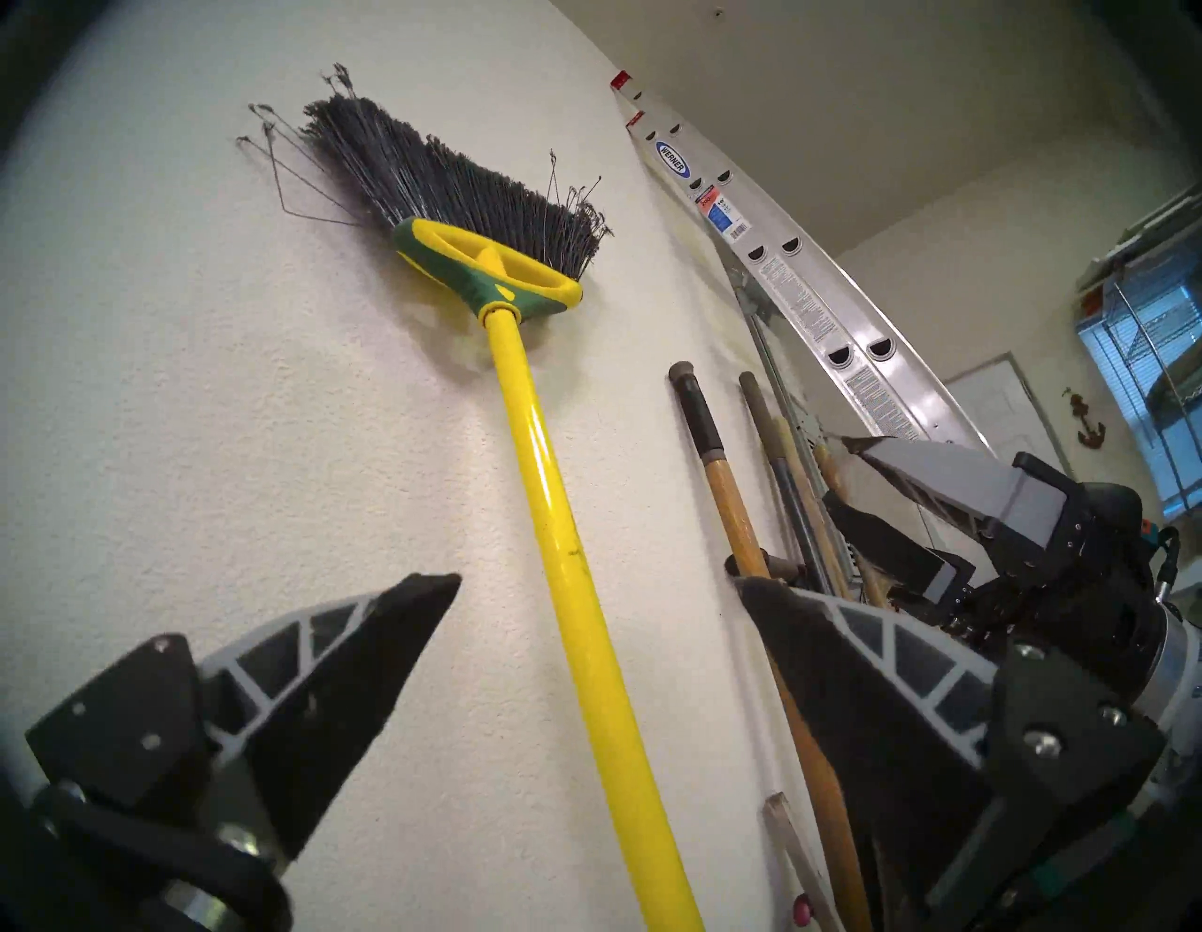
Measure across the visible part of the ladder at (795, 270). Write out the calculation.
True span ≈ 13.8 cm
Edges: (767, 295), (821, 248)
Span in pixels = √((821 − 767)² + (295 − 248)²) = 72 px
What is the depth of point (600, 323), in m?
0.628
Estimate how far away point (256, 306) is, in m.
0.266
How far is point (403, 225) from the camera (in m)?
0.316
